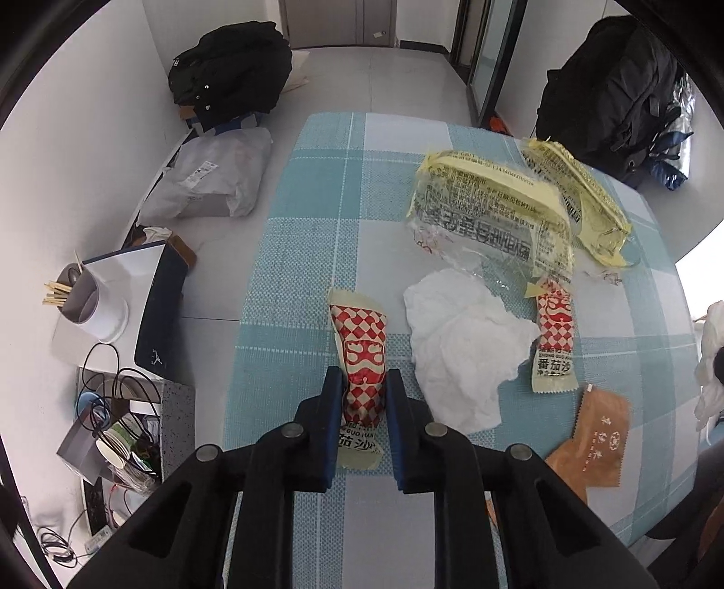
- In this photo, does the spot at pixel [235, 325] lie less than 30 centimetres from the point the shot was taken from?
- Nope.
- I need to know which is nearer the camera, the spot at pixel [321, 274] or the spot at pixel [377, 74].
- Of the spot at pixel [321, 274] and the spot at pixel [377, 74], the shallower in depth is the spot at pixel [321, 274].
- Between the spot at pixel [244, 340] and the spot at pixel [366, 398], which is further from where the shot was taken?
- When the spot at pixel [366, 398] and the spot at pixel [244, 340] are compared by camera distance, the farther is the spot at pixel [244, 340].
- the depth at the spot at pixel [460, 325]?
- From where the picture was taken, the spot at pixel [460, 325] is about 12.8 centimetres away.
- How far back from the lens is the spot at pixel [300, 393]?
- Judging by eye, the spot at pixel [300, 393] is 12.7 centimetres from the camera.
- Checking: how far is the spot at pixel [366, 398] from the spot at pixel [244, 340]?
- The distance of the spot at pixel [366, 398] from the spot at pixel [244, 340] is about 7.1 centimetres.
